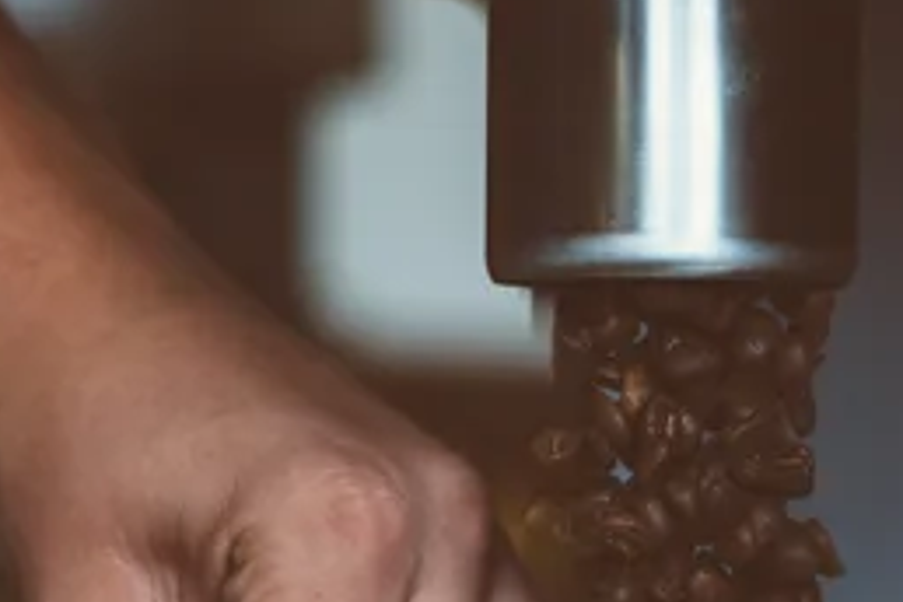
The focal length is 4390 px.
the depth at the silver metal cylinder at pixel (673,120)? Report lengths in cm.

77.2

